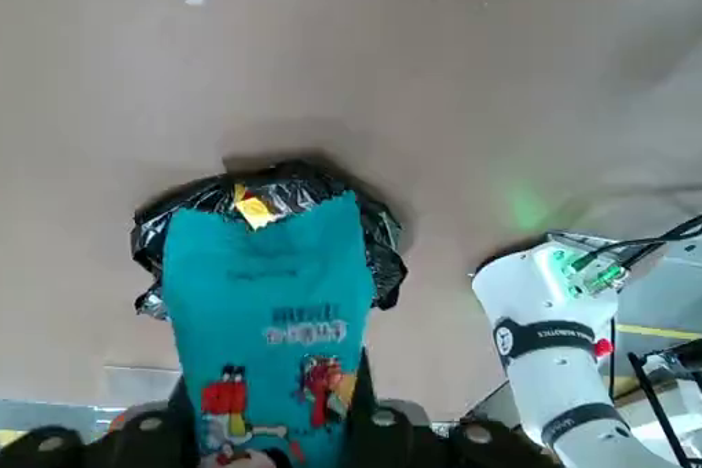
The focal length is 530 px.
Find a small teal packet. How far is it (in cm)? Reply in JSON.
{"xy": [270, 303], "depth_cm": 12.1}
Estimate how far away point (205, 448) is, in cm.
11.2
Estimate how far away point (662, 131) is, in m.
0.61
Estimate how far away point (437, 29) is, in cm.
50.9
